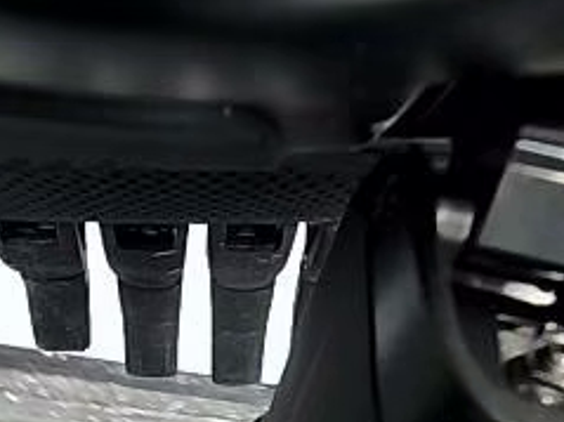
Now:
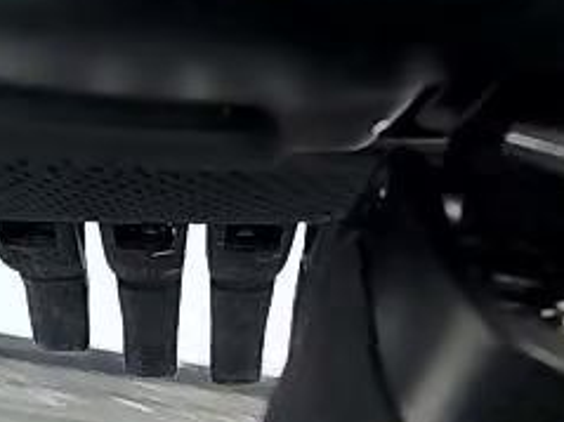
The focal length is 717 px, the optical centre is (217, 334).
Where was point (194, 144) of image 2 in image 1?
on the gripper
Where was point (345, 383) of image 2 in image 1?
on the gripper
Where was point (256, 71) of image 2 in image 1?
on the gripper
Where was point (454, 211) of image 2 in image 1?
on the gripper
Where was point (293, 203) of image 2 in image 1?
on the gripper
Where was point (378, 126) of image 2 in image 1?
on the gripper
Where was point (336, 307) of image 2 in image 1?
on the gripper
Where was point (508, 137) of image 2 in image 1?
on the gripper
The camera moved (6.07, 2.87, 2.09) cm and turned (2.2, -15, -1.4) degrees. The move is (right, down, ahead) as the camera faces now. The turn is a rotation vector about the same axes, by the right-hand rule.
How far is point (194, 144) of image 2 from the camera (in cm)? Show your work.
Same point in image 1: it moves with the camera, so can't triangulate
Depth ≈ 6.3 cm
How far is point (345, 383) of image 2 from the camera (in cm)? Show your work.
Same point in image 1: it moves with the camera, so can't triangulate
Depth ≈ 6.3 cm
